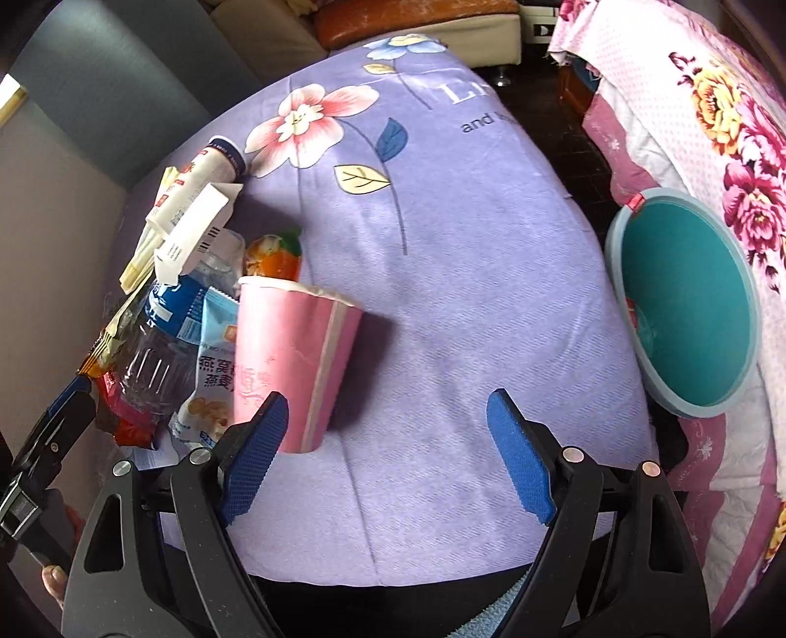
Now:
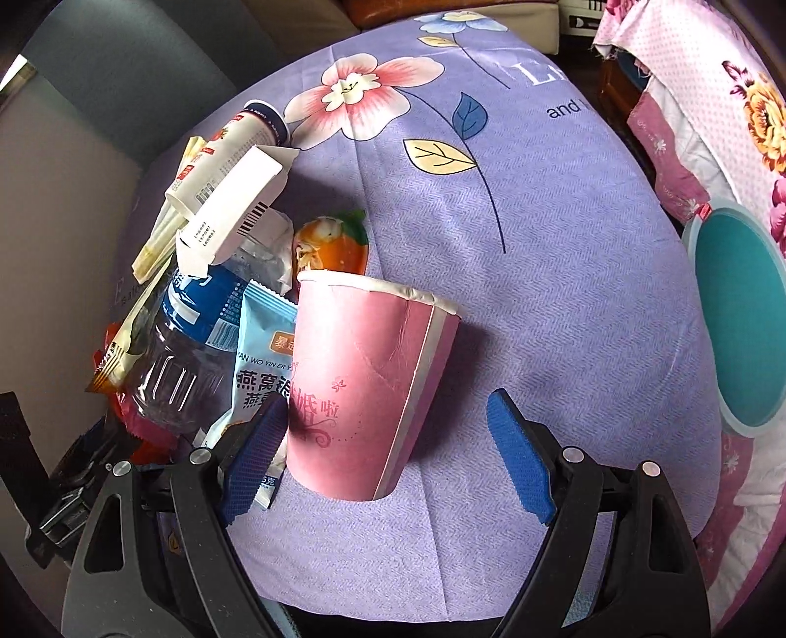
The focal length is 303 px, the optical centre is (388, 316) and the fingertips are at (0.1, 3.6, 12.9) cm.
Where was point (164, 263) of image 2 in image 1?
[146, 276]
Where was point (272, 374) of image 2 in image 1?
[227, 360]
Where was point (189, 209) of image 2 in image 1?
[165, 231]
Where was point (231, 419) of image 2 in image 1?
[195, 396]
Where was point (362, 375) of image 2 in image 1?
[285, 353]
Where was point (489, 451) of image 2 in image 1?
[393, 419]
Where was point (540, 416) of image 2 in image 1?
[435, 388]
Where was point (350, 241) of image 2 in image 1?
[286, 254]
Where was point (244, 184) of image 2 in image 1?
[202, 213]
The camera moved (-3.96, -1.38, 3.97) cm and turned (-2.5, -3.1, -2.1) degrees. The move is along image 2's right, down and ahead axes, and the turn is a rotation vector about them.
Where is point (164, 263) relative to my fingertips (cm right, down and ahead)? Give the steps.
In image 1: (146, 276)
Lens distortion: too large to triangulate
Estimated depth ≈ 20.4 cm
Right of the camera ≈ -19.2 cm
Down from the camera ≈ -4.5 cm
From the fingertips = (right, down, depth) − fingertips = (-19.2, -4.5, 20.4) − (0.1, 3.6, 12.9) = (-19.3, -8.1, 7.5) cm
Between the fingers? no
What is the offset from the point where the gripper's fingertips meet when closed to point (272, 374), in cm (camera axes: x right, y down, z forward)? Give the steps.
In image 1: (227, 360)
Lens distortion: large, but it mostly cancels out here
Without the rotation = (227, 360) rotated by (2.5, 3.1, 2.1) degrees = (247, 340)
Shift in y = 340 − 374 = -34 px
Pixels from centre = 340 − 316 = 24 px
Depth = (focal length × move down − pixels from centre × move ahead) / shift = (303 × (-1.38) − 24 × 3.97) / (-34) = (-418.14 − 95.28) / (-34) = -513.42 / (-34) = 15.1 cm
Right of the camera ≈ -6.2 cm
Down from the camera ≈ 3.1 cm
From the fingertips = (right, down, depth) − fingertips = (-6.2, 3.1, 15.1) − (0.1, 3.6, 12.9) = (-6.3, -0.5, 2.2) cm
Between the fingers? no
